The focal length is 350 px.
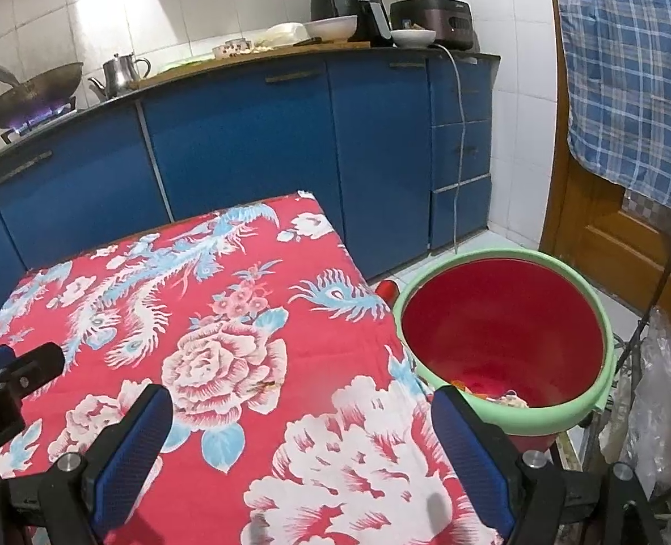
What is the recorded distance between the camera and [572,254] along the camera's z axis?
3.788 feet

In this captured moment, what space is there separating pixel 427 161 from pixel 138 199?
89.3 cm

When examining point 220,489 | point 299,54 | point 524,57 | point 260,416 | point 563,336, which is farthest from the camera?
point 524,57

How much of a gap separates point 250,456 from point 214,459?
25 millimetres

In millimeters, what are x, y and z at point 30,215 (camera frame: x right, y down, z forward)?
(-645, -137, 524)

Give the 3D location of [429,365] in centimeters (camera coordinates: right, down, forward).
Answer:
(13.6, 13.1, 47.3)

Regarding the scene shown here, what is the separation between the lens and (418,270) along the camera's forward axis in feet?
4.16

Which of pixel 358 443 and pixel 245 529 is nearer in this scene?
pixel 245 529

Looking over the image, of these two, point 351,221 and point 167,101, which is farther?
point 351,221

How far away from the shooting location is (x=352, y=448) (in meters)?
0.19

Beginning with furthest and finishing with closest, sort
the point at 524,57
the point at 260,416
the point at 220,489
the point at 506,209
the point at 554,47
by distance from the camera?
the point at 506,209 → the point at 524,57 → the point at 554,47 → the point at 260,416 → the point at 220,489

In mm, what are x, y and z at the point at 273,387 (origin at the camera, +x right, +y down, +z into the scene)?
(-44, 83, 239)

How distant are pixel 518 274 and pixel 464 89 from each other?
3.187 feet

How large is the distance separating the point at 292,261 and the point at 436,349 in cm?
23.8

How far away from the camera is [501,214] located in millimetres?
1399

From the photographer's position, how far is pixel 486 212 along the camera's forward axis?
1.43 m

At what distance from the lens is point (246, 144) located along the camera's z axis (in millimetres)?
762

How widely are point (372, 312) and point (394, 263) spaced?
3.140ft

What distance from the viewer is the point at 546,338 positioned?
39.7cm

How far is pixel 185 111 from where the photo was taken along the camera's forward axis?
25.48 inches

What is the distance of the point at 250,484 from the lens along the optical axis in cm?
17.7

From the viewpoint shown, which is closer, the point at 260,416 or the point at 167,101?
the point at 260,416

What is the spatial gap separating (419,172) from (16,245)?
1172 mm
